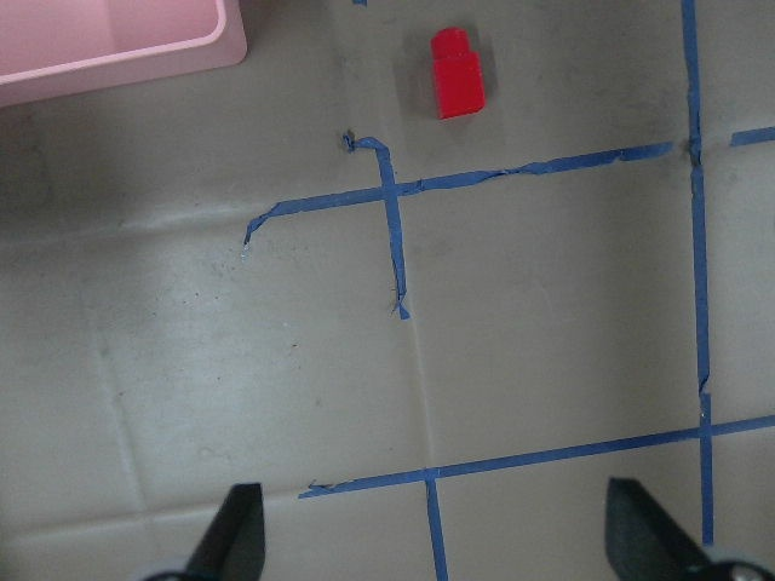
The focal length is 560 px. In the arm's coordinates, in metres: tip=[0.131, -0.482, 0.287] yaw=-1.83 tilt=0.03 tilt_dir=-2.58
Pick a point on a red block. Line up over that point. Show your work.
Red block: at (458, 73)
Spot straight below the gripper: (396, 313)
Gap right in the image: about 0.045 m
Gap up in the image: about 0.174 m
Image right, in the arm's axes = (cos(yaw), sin(yaw)) = (cos(-1.83), sin(-1.83)) = (-0.256, -0.967)
Image up, in the arm's axes = (-sin(yaw), cos(yaw)) = (0.967, -0.256)
Move = gap right * image right + gap up * image up = 0.045 * (-0.256, -0.967) + 0.174 * (0.967, -0.256) = (0.157, -0.088) m
Goal = tip + move = (0.131, -0.482) + (0.157, -0.088) = (0.288, -0.570) m
Length of the move = sqrt(0.157^2 + (-0.088)^2) = 0.180 m
Lined up already (within 0.02 m)? 0.180 >= 0.02, so no
